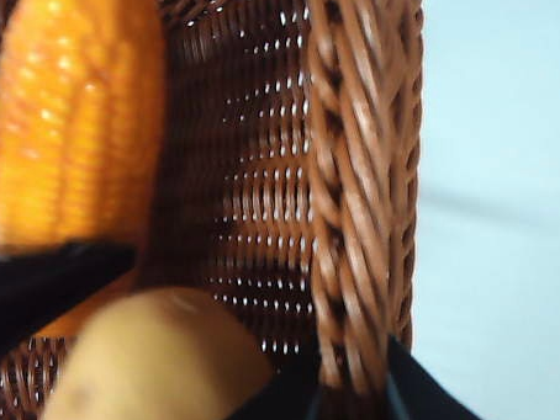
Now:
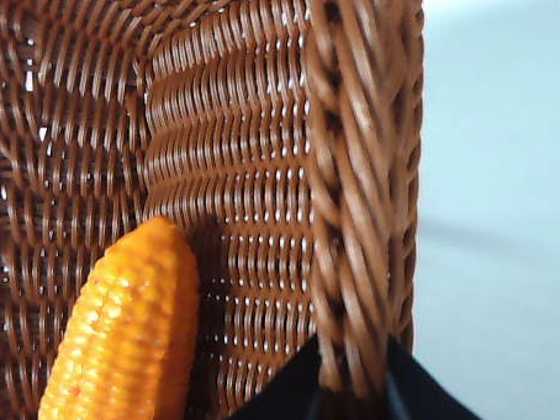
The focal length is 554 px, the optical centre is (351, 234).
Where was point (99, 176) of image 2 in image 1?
hidden
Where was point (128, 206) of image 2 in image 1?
hidden
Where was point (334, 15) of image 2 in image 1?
moved
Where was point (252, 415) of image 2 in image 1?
on the gripper
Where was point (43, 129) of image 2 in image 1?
hidden
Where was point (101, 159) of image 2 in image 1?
hidden
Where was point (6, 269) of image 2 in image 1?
hidden
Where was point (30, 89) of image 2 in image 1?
hidden
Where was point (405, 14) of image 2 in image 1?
on the gripper
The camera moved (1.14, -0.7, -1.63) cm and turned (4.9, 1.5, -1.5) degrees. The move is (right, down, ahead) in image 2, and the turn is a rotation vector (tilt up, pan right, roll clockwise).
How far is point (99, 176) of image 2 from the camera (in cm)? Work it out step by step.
In image 1: hidden, so can't triangulate
Estimated depth: about 23.5 cm
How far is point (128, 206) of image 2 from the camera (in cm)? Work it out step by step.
In image 1: hidden, so can't triangulate
Estimated depth: about 24.0 cm
